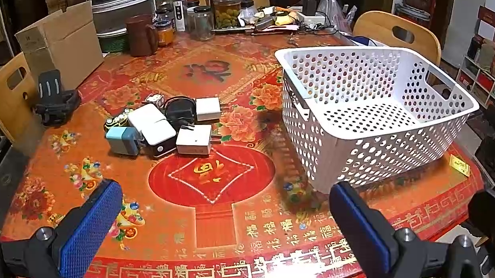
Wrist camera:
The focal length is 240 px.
Could a parallel gripper set to 0.02 m close around the white charger block at (191,140)?
Answer:
no
Estimate the distance from the camera to the white charger block at (191,140). Tell me briefly.
Answer:
Somewhere near 0.355 m.
Not the pixel distance, the real one: how far is the white charger block at (191,140) from the white basket at (363,115)? Tell me briefly.
Answer:
Best guess: 0.307 m.
